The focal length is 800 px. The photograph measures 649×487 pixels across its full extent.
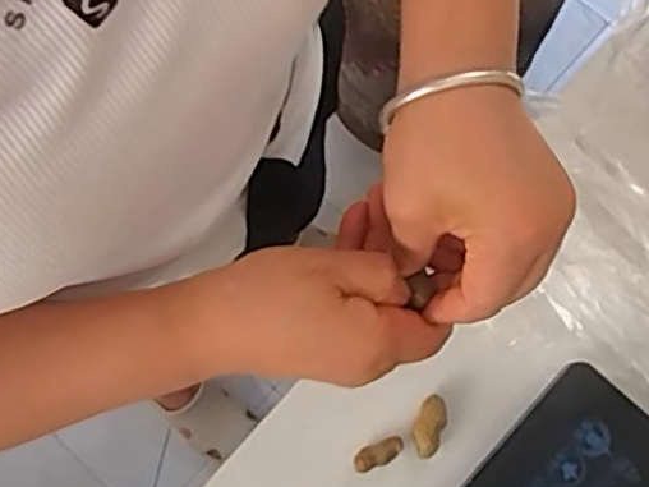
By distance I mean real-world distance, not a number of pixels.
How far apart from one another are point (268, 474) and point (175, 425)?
81.1cm

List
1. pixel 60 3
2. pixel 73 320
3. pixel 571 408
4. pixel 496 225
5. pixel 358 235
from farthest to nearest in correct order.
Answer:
pixel 571 408, pixel 358 235, pixel 73 320, pixel 496 225, pixel 60 3

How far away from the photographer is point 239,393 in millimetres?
1299

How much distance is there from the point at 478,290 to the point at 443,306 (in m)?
0.032

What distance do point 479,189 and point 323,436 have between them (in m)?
0.246

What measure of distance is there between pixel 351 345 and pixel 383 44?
0.709 metres

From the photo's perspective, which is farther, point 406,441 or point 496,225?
point 406,441

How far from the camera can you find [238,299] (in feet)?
1.164

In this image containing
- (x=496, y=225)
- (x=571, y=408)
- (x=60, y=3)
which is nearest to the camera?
(x=60, y=3)

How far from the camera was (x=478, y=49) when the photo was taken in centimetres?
34.5

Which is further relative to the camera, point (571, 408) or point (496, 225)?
point (571, 408)

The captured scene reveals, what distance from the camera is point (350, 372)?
361 millimetres

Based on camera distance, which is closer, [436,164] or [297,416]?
[436,164]

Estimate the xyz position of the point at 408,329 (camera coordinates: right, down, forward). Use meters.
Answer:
(0.039, 0.040, 0.368)

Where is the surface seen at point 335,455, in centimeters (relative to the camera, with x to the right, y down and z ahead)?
(0.7, 13.6, 51.1)

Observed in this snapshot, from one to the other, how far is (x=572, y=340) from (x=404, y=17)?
0.801ft

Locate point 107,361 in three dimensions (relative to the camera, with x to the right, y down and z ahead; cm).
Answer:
(-9.5, 5.2, 34.9)

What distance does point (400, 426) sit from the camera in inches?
20.13

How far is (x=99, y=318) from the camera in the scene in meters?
0.353

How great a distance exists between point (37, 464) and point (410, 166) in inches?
46.12

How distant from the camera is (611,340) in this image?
0.491 metres

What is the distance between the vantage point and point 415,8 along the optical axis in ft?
1.148

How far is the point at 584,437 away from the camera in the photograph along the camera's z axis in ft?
1.533
